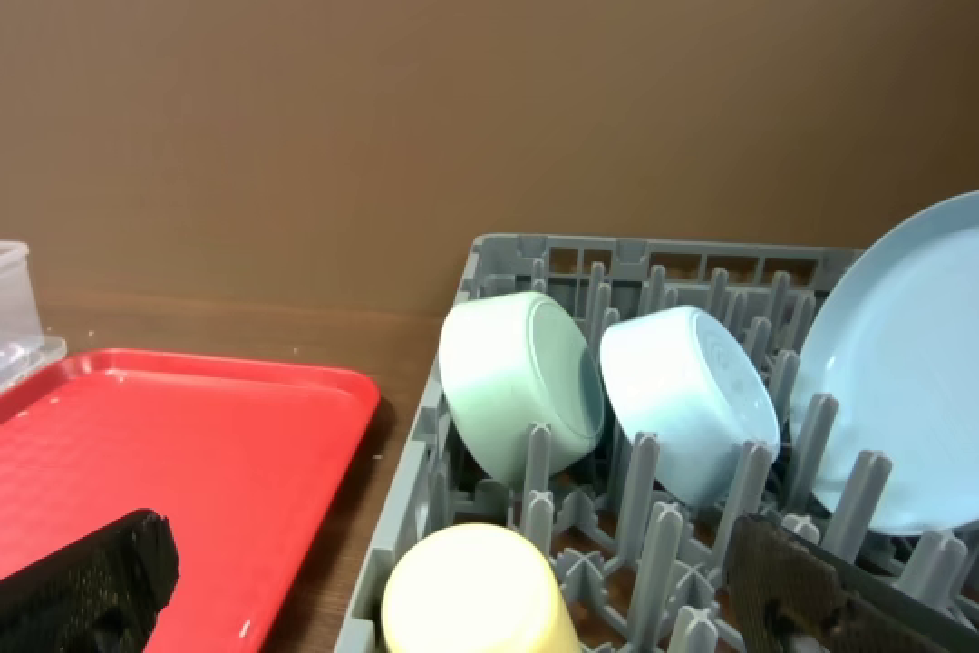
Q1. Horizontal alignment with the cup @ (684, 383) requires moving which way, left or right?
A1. right

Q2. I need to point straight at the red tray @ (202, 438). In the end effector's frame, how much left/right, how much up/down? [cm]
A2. 18.5 left; 18.8 down

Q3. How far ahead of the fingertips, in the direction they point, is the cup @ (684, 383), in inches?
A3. 7.5

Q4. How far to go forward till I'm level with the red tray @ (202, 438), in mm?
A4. 290

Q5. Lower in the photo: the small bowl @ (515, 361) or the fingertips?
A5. the fingertips

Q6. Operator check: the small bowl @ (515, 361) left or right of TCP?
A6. right

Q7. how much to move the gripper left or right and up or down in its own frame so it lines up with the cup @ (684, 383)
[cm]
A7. 12.0 right; 8.1 down

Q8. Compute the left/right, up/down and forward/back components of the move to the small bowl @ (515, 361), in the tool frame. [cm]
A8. 3.4 right; 7.3 down; 19.8 forward

